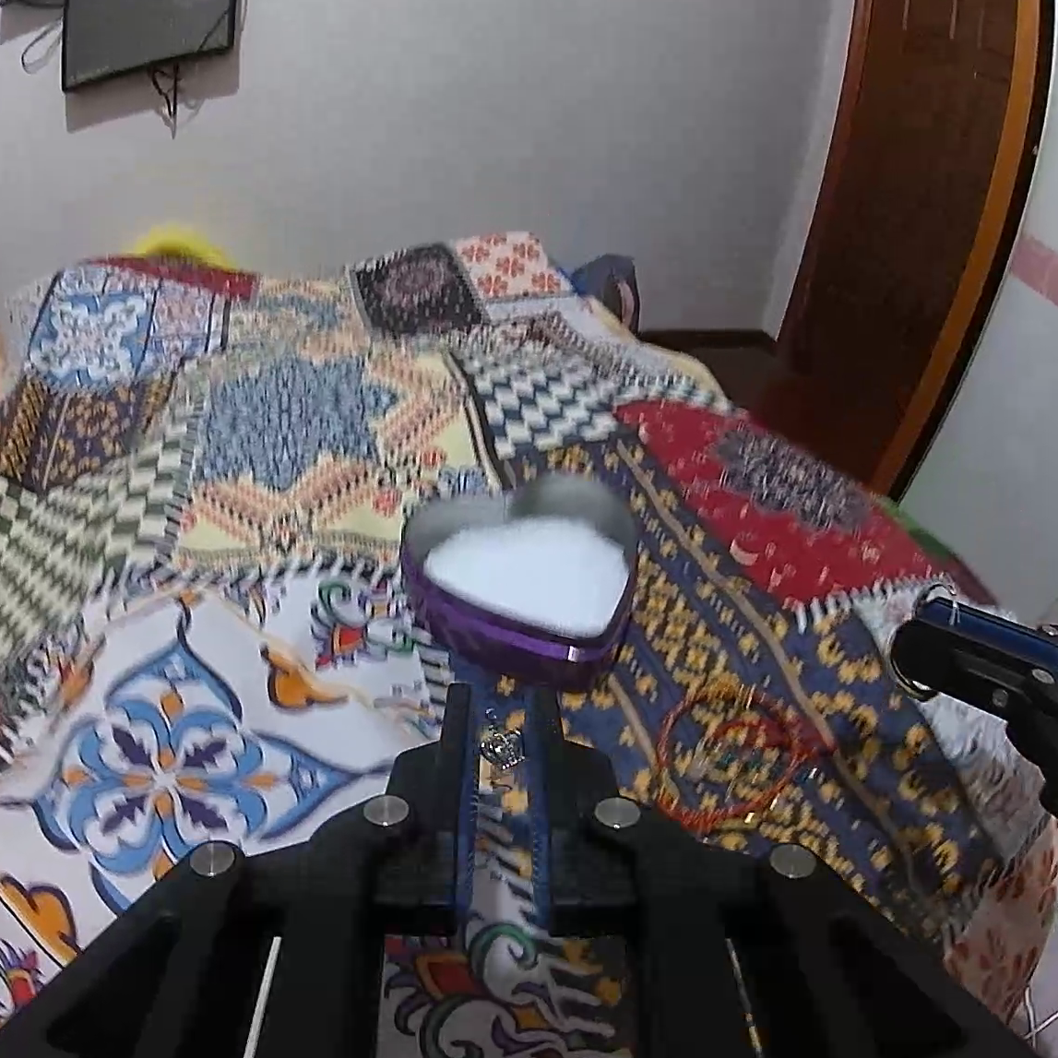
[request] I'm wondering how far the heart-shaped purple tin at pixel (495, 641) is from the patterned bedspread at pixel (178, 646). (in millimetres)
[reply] about 118mm
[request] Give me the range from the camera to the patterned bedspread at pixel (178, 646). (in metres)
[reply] about 0.179m
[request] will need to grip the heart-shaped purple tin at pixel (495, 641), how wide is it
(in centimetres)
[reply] about 9.0cm
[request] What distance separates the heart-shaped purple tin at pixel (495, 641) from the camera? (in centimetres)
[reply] about 20.8cm
